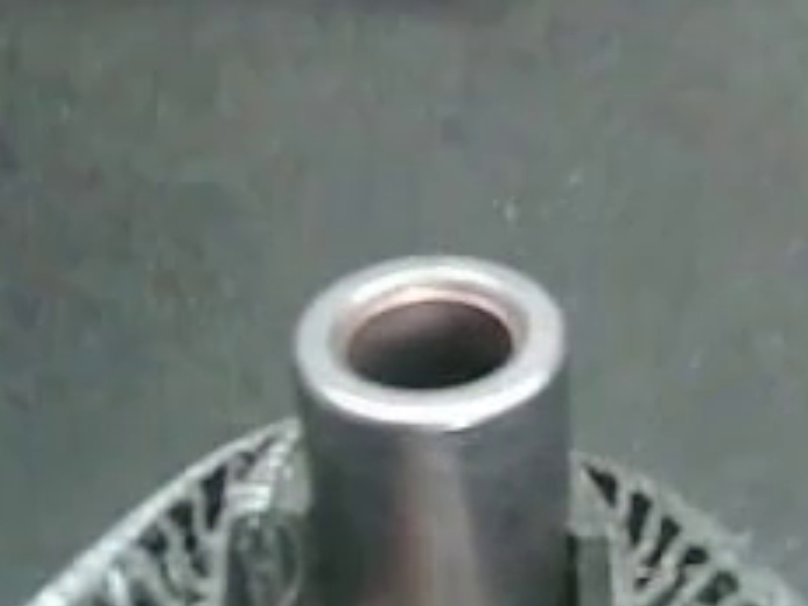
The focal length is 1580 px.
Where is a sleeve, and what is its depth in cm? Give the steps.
Pixel: (431, 485)
Edge pixels: (313, 528), (567, 511)
Apparent size = sqrt((567 - 313)^2 + (528 - 511)^2) = 255 px
Physical size ≈ 1.9 cm
Distance = focal length * physical size / apparent size = 1580 * 1.9 / 255 = 11.8 cm
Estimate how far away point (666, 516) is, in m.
0.119
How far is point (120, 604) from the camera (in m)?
0.106
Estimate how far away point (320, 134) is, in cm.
25.5
